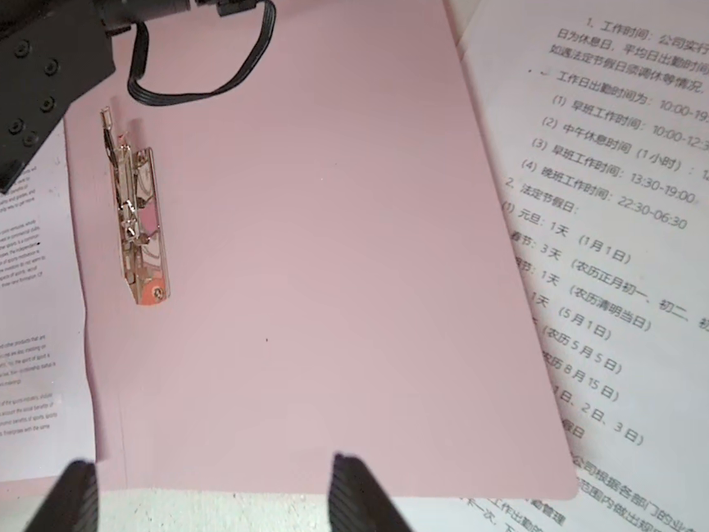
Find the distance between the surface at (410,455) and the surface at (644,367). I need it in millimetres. 105 millimetres
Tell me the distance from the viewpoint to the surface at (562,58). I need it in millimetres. 270 millimetres
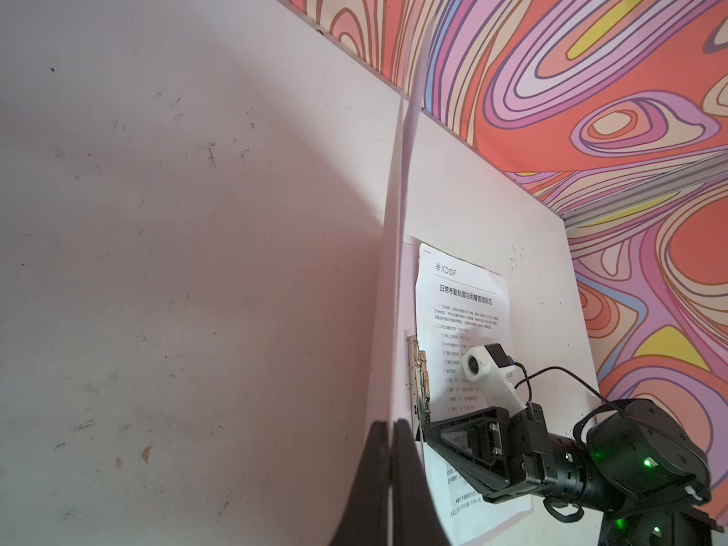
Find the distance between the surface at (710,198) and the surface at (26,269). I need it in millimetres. 1019 millimetres
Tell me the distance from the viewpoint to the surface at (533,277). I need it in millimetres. 573 millimetres
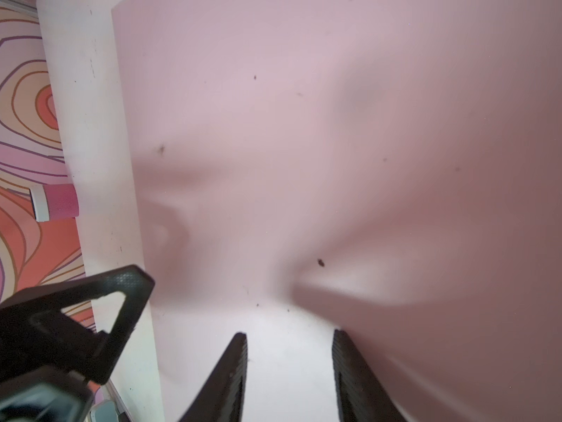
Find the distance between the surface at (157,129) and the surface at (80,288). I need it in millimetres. 97 millimetres
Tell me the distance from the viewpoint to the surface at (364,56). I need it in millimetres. 71 millimetres
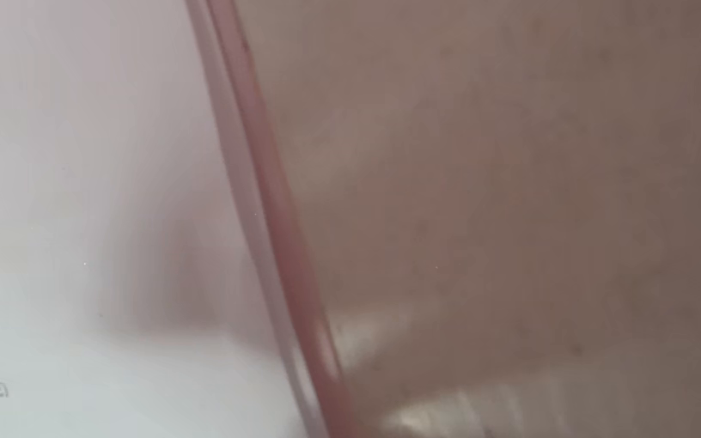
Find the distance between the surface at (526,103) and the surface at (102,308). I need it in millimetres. 80 millimetres
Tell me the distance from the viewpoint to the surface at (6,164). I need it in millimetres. 104 millimetres
